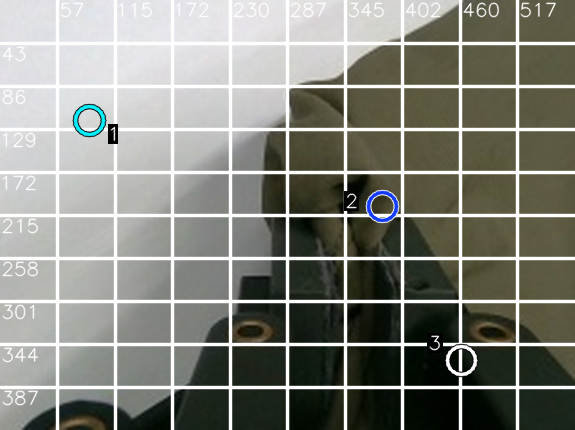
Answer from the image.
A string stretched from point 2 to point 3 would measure 3.2 centimeters.
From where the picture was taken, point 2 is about 9.1 centimeters away.
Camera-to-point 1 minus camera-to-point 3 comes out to 9.3 centimeters.
